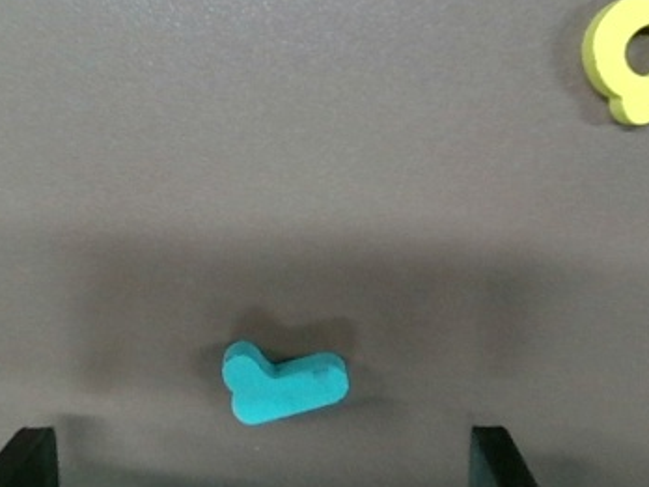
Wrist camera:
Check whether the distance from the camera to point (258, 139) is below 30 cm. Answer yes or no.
yes
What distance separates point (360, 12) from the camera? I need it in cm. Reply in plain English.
Roughly 14.9 cm from the viewpoint.
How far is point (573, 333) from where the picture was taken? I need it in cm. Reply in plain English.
Roughly 16.5 cm.
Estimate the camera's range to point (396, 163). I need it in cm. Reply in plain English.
15.6 cm, roughly.
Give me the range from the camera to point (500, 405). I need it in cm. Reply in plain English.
Looks like 16.8 cm.
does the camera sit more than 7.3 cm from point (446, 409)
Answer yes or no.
yes
